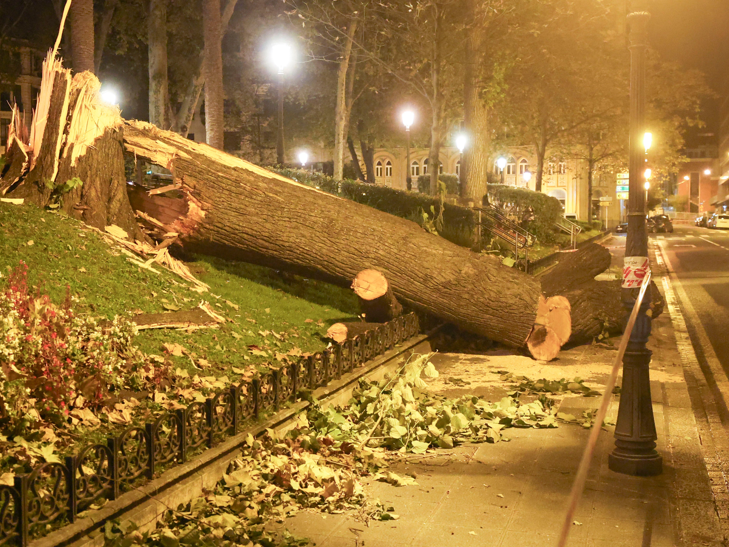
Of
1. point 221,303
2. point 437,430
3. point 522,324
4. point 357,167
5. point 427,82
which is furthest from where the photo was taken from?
point 357,167

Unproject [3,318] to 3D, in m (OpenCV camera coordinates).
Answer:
(-2.52, 0.31, 5.84)

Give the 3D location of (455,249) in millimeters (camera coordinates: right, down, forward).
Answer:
(1319, -345, 12366)

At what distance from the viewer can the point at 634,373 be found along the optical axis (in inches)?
283

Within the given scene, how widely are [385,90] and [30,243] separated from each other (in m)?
44.9

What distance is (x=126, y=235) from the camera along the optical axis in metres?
10.8

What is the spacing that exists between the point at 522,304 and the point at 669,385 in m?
2.34

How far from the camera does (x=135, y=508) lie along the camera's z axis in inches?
196

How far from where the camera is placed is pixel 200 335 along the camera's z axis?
28.8 ft

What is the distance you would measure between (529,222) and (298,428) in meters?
25.6

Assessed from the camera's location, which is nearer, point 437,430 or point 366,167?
point 437,430

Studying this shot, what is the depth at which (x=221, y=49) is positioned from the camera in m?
36.1

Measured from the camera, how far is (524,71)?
3672 centimetres

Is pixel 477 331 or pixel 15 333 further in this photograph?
pixel 477 331

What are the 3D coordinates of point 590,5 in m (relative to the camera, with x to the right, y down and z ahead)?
(7.76, -9.23, 29.72)

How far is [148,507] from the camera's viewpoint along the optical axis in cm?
509

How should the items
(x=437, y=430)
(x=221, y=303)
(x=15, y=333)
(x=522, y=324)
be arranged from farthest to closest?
(x=522, y=324)
(x=221, y=303)
(x=437, y=430)
(x=15, y=333)

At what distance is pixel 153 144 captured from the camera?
1134cm

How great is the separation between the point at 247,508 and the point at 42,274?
3.97 m

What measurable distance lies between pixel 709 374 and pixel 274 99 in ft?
202

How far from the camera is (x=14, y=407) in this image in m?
5.56

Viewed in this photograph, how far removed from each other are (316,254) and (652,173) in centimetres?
6151

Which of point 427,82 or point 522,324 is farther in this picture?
point 427,82
